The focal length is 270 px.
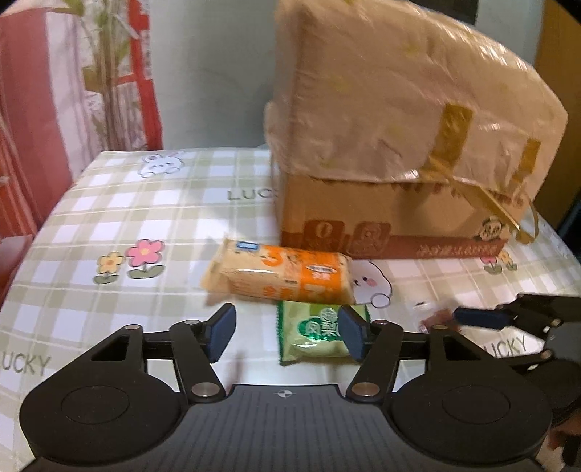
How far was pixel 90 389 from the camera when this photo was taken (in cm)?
4.9

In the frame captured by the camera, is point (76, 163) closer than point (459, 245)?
No

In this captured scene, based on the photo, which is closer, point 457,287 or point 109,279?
point 109,279

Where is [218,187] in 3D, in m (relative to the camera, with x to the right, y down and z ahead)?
(-0.084, -0.073, 0.329)

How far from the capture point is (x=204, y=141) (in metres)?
1.146

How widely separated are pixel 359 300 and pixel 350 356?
55 millimetres

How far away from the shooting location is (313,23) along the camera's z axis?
0.368 ft

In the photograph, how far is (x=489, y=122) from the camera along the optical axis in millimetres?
149

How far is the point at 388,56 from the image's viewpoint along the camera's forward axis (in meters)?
0.123

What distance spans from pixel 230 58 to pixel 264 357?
1233 millimetres

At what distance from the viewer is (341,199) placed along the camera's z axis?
0.660 ft

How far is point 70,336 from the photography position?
0.168 meters

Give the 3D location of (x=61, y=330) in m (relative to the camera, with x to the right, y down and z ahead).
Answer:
(-0.197, 0.075, 0.169)

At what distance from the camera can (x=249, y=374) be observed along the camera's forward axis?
17.4 centimetres

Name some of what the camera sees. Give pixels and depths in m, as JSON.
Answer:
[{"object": "green packet", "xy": [312, 333], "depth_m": 0.184}, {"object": "orange packet", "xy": [279, 277], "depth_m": 0.203}, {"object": "big cardboard box", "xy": [399, 153], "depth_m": 0.172}, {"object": "checked tablecloth", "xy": [108, 203], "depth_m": 0.293}]

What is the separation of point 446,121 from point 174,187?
30.6 cm

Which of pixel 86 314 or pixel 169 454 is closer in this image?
pixel 169 454

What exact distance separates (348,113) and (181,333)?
0.151 metres
